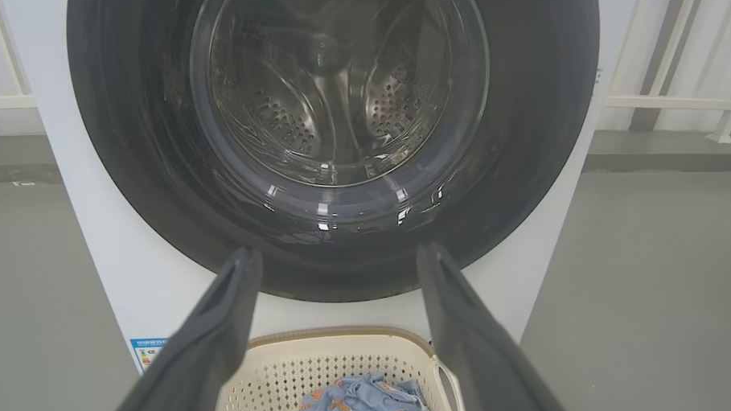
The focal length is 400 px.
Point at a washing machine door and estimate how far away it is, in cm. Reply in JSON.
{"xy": [543, 66], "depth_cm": 36.6}
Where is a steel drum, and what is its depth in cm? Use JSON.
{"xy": [335, 88], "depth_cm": 43.8}
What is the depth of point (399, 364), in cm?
54.5
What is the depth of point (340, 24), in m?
0.398
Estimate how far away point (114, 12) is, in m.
0.311
